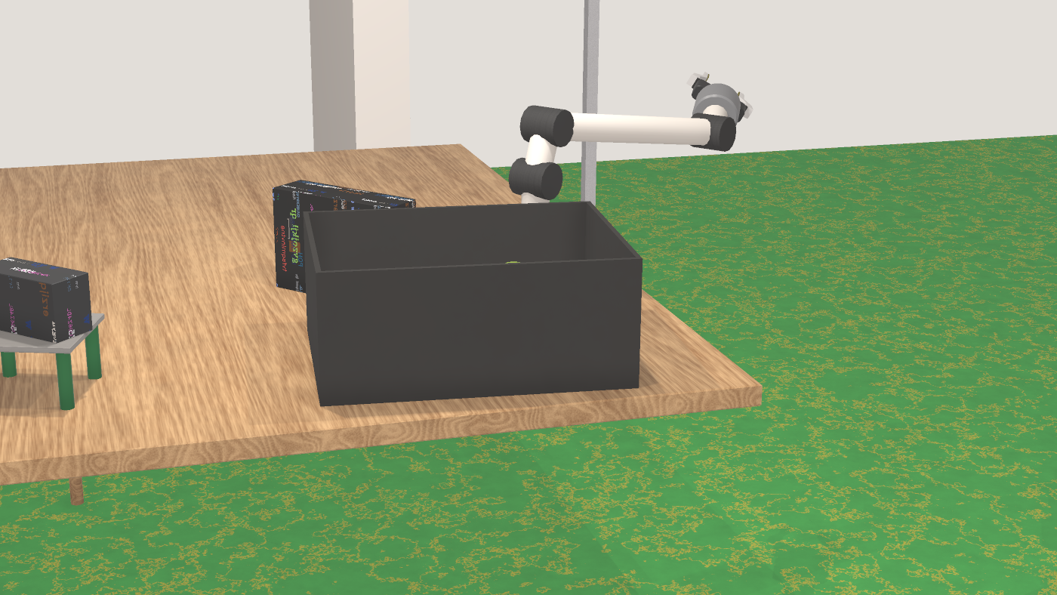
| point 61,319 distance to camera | 6.4 ft. |
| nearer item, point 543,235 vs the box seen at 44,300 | The box seen at 44,300. |
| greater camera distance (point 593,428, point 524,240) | Point 593,428. |
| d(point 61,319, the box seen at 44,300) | 0.1 ft. |
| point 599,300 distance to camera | 6.6 ft. |
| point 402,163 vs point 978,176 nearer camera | Point 402,163. |
